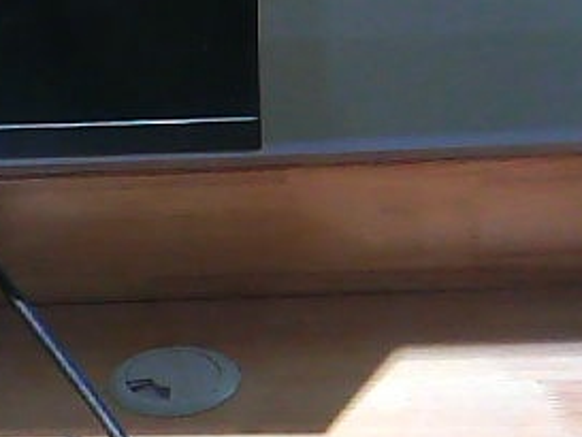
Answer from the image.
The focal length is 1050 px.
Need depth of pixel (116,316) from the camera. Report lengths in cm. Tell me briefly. Depth: 60.9 cm.
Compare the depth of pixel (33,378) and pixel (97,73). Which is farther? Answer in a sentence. It would be pixel (33,378).
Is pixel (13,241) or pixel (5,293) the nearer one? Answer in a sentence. The nearer one is pixel (5,293).
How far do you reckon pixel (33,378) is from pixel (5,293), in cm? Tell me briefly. roughly 11.2 cm
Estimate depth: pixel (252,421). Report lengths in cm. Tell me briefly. Approximately 51.1 cm.
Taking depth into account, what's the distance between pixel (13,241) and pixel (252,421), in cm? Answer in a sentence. That's roughly 19.2 cm.
